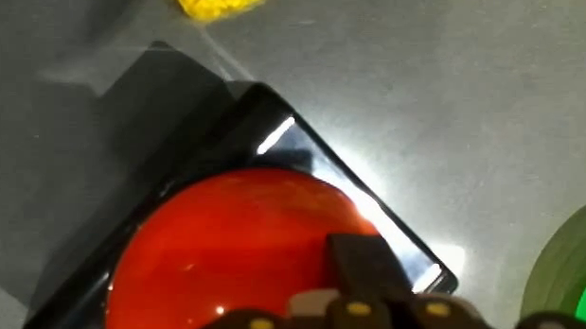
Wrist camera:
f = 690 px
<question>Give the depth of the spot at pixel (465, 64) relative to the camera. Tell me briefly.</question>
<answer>Depth: 30.2 cm.</answer>
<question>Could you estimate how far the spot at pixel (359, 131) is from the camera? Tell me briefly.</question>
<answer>Estimated at 29.5 cm.</answer>
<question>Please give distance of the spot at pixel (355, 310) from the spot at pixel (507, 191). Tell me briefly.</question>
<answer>Around 20.6 cm, point to point.</answer>
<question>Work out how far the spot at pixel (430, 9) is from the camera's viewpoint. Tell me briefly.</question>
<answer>Close to 29.6 cm.</answer>
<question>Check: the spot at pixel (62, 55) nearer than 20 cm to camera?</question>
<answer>no</answer>
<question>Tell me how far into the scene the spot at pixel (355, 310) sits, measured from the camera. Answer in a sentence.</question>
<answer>The camera is 12.7 cm from the spot at pixel (355, 310).</answer>
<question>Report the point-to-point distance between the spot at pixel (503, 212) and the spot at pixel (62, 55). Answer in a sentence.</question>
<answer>I'd say 19.9 cm.</answer>
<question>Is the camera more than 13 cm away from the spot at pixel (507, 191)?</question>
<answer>yes</answer>
